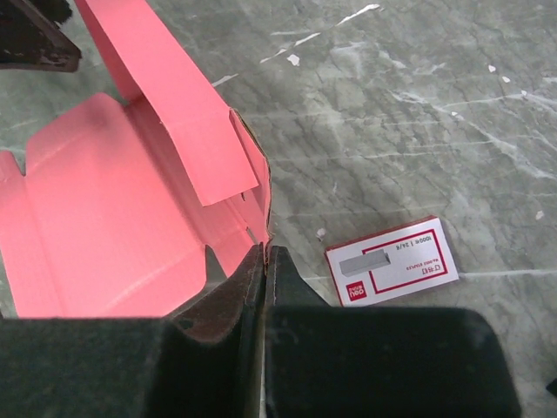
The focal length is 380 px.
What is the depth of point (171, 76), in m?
0.135
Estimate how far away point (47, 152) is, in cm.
24.3
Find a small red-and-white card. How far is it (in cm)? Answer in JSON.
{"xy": [394, 261], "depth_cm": 21.8}
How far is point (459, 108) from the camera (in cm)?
23.1
